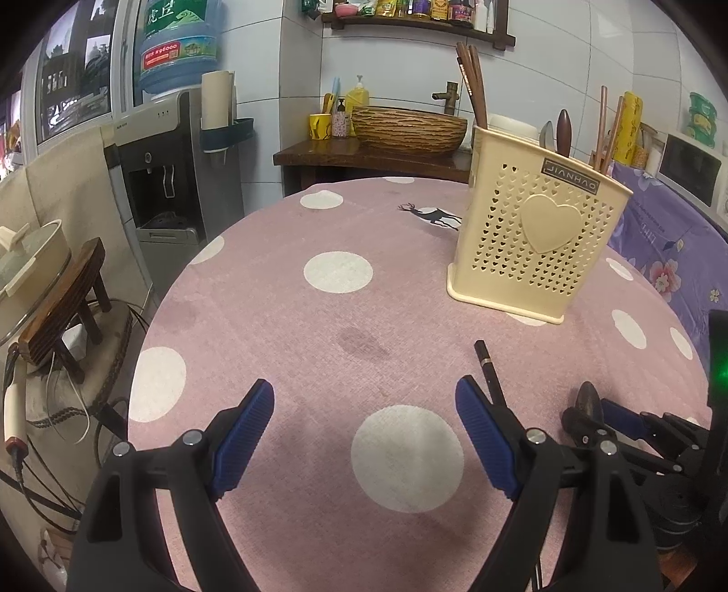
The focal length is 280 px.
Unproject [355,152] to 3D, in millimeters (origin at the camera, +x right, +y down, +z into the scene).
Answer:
(-28, -459, 744)

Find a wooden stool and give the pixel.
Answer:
(64, 314)

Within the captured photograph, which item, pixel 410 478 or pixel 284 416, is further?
pixel 284 416

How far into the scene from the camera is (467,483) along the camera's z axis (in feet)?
0.437

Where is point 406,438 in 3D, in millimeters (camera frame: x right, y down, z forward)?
(25, 82, 157)

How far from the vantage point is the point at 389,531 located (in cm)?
11.3

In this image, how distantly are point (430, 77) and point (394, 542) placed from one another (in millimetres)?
1312

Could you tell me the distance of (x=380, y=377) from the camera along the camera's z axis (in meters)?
0.190

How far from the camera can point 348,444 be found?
0.153 m

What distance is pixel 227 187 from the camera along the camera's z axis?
2.598ft

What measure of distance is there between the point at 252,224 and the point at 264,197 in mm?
650

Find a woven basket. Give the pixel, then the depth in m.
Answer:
[410,130], 0.666 m

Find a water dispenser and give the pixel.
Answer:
(173, 173)

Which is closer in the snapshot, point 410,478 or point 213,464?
point 213,464

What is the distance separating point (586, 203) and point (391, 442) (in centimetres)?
22.8

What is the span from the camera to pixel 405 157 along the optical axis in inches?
28.38

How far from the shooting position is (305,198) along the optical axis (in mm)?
429

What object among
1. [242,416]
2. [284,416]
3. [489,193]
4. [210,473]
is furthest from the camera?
[489,193]

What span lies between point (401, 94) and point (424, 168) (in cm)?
53.6

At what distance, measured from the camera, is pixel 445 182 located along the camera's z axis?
548 millimetres
